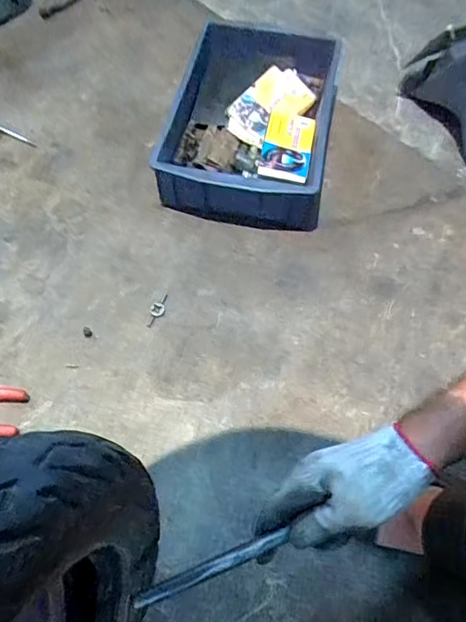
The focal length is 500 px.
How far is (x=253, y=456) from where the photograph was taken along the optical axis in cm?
56.6

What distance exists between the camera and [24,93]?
90.8cm

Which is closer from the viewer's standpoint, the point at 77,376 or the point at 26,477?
the point at 26,477

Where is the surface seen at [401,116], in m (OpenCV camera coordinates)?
(0.320, -0.368, 0.945)

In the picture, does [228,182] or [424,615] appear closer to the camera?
[424,615]

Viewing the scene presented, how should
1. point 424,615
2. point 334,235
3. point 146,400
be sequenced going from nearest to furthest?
point 424,615
point 146,400
point 334,235

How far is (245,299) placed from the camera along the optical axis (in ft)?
2.21

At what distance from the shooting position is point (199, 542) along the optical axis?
0.53 meters

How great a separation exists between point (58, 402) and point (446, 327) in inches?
20.07

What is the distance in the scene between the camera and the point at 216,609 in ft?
1.61

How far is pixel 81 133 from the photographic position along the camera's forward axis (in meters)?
0.83

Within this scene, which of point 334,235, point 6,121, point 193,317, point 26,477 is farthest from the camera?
point 6,121

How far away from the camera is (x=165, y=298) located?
0.67 metres

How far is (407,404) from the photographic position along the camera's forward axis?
60.8 cm

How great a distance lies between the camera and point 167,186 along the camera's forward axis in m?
0.72

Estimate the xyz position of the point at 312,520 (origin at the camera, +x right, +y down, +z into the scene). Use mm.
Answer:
(60, 160, 380)

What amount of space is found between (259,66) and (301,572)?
0.80 metres

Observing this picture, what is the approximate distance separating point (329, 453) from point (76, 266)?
46.4 centimetres

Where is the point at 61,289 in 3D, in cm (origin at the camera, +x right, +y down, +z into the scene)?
(-23.2, -3.0, 67.6)

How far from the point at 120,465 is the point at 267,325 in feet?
1.24

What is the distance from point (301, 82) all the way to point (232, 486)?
663mm

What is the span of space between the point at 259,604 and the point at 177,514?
11.9cm

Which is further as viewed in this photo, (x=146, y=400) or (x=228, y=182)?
(x=228, y=182)
